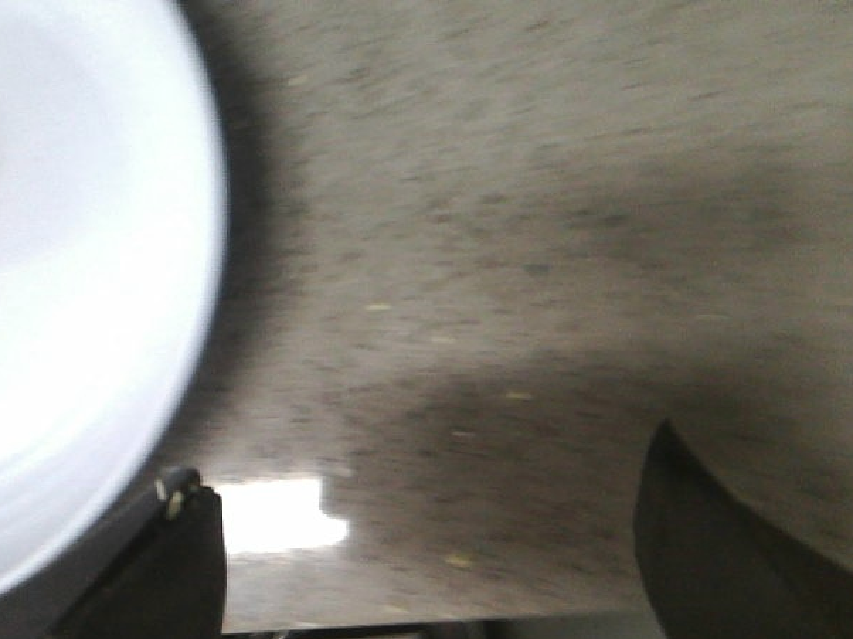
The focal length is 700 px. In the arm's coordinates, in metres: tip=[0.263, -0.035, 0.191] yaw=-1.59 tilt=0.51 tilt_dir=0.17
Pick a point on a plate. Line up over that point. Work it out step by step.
Plate: at (92, 149)
Going straight down, the gripper lands at: (457, 477)
Offset right in the image: about -0.108 m
Offset up in the image: about 0.099 m
Image right, in the arm's axes = (cos(yaw), sin(yaw)) = (cos(-1.59), sin(-1.59)) = (-0.019, -1.000)
Image up, in the arm's axes = (-sin(yaw), cos(yaw)) = (1.000, -0.019)
Move = offset right * image right + offset up * image up = -0.108 * (-0.019, -1.000) + 0.099 * (1.000, -0.019) = (0.101, 0.106) m
New position = tip + move = (0.263, -0.035) + (0.101, 0.106) = (0.364, 0.071) m
Distance to move = sqrt(0.101^2 + 0.106^2) = 0.146 m
Already lined up (within 0.02 m)? 0.146 >= 0.02, so no
